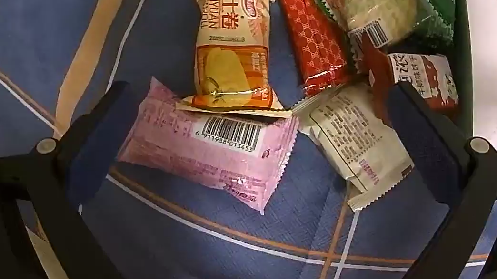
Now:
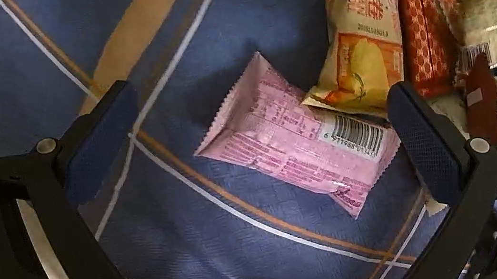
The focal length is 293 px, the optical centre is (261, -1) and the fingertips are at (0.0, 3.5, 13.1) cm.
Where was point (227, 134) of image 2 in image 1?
[128, 139]
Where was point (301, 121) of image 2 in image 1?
[174, 123]
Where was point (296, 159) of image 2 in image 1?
[177, 154]
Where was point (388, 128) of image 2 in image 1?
[269, 124]
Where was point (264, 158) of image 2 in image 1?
[154, 155]
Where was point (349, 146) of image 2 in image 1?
[220, 142]
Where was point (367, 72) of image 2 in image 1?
[222, 74]
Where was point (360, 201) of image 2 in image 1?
[254, 195]
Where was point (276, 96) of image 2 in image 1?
[157, 106]
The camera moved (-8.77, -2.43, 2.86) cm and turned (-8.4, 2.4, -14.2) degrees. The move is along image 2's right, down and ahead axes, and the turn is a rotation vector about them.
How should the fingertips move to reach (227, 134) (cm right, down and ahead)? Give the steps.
Match in image 1: (128, 139)
Lens distortion: too large to triangulate
Depth ≈ 12.8 cm
Right of the camera ≈ -1.6 cm
Down from the camera ≈ 6.4 cm
From the fingertips = (right, down, depth) − fingertips = (-1.6, 6.4, 12.8) − (0.0, 3.5, 13.1) = (-1.6, 2.9, -0.3) cm
If I closed now, would that point be between the fingertips? no
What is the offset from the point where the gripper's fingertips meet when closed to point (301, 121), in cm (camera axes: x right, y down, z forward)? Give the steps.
Match in image 1: (174, 123)
Lens distortion: too large to triangulate
Depth ≈ 12.9 cm
Right of the camera ≈ 1.9 cm
Down from the camera ≈ 5.8 cm
From the fingertips = (right, down, depth) − fingertips = (1.9, 5.8, 12.9) − (0.0, 3.5, 13.1) = (1.9, 2.3, -0.2) cm
If I closed now, would that point be between the fingertips? no
